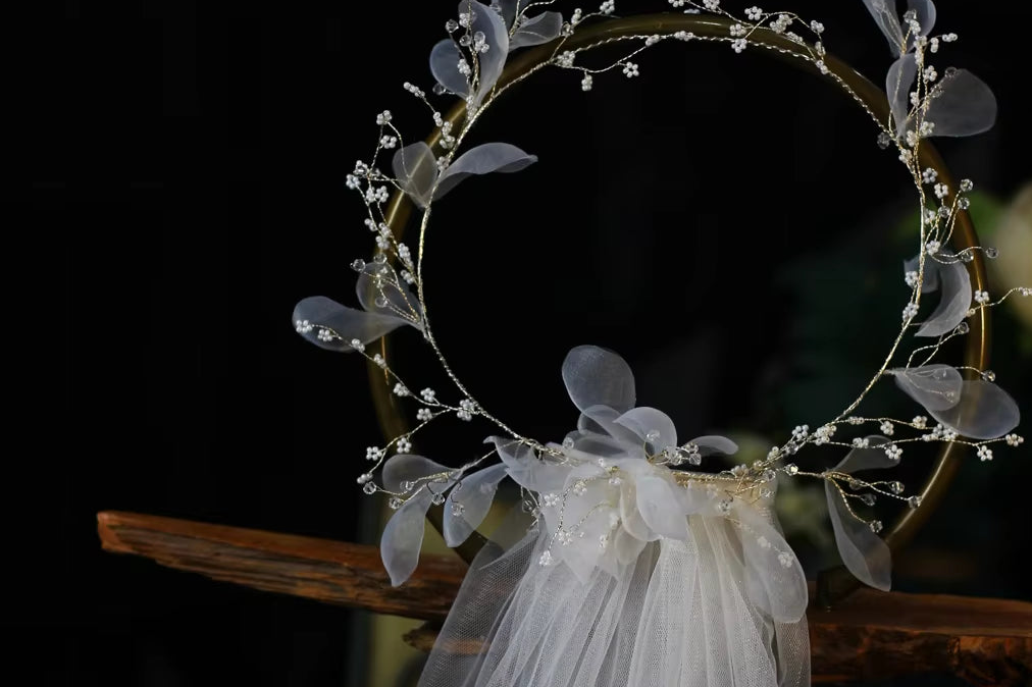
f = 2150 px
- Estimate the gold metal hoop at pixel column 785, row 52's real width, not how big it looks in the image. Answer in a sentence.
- The width of the gold metal hoop at pixel column 785, row 52 is 20.9 cm.
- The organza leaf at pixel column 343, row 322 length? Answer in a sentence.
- End to end, the organza leaf at pixel column 343, row 322 spans about 3.9 cm.
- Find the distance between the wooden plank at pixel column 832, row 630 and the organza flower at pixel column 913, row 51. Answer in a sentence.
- The distance from the wooden plank at pixel column 832, row 630 to the organza flower at pixel column 913, row 51 is 19.5 cm.
